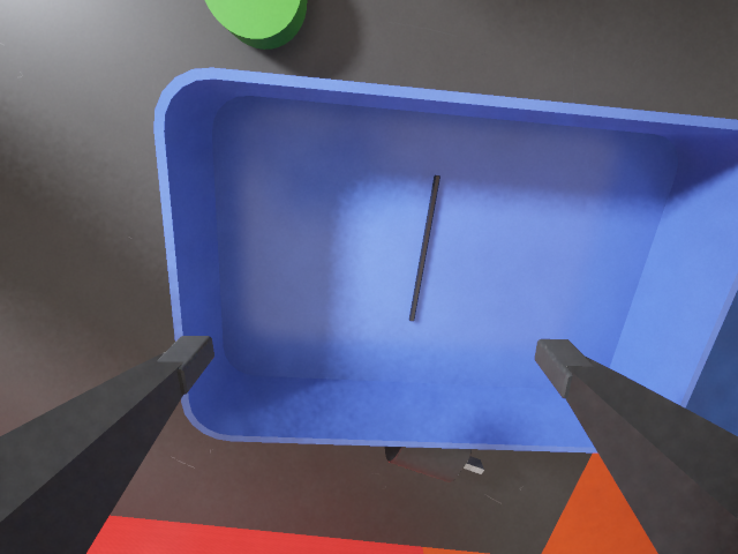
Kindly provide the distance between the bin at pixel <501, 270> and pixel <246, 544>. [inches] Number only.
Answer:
22.3
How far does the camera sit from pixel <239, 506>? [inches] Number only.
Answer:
10.7
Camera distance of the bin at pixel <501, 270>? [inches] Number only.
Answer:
8.5
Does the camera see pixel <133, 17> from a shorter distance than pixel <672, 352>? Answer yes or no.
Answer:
Yes.
